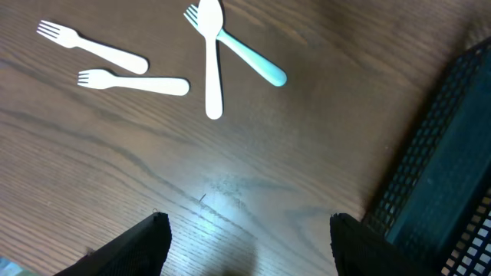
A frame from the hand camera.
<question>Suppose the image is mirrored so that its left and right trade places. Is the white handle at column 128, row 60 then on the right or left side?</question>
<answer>Right</answer>
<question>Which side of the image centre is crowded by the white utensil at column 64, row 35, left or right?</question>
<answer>Left</answer>
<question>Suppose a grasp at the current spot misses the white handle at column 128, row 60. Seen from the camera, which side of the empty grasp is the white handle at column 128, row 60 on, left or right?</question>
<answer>Left</answer>
